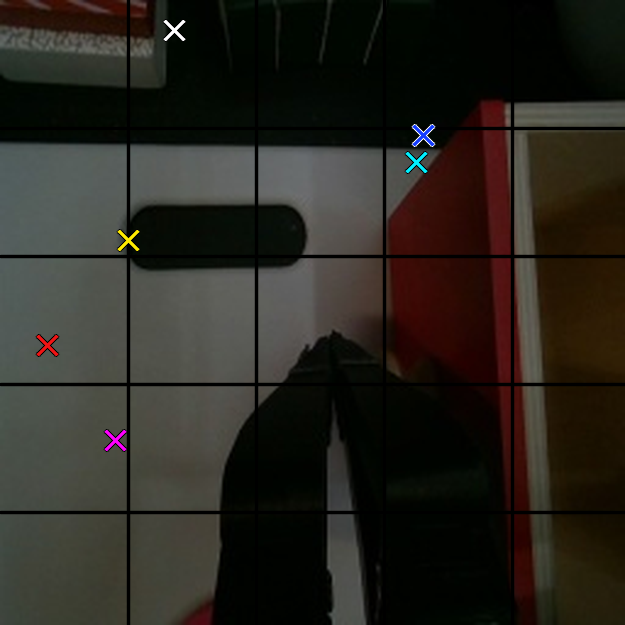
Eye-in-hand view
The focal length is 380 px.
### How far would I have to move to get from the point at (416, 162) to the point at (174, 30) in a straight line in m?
The point at (416, 162) and the point at (174, 30) are 0.129m apart.

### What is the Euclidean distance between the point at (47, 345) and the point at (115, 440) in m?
From the point at (47, 345) to the point at (115, 440) it is 0.044m.

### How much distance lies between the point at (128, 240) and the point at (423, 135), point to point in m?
The actual distance between the point at (128, 240) and the point at (423, 135) is close to 0.151m.

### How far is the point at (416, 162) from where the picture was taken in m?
The estimated depth of the point at (416, 162) from the camera is 0.194m.

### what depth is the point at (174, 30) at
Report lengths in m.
The picture puts the point at (174, 30) at a depth of 0.184m.

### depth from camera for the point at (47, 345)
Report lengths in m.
The estimated depth of the point at (47, 345) from the camera is 0.170m.

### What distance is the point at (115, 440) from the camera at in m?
The point at (115, 440) appears at a camera distance of 0.172m.

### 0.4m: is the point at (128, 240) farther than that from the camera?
no

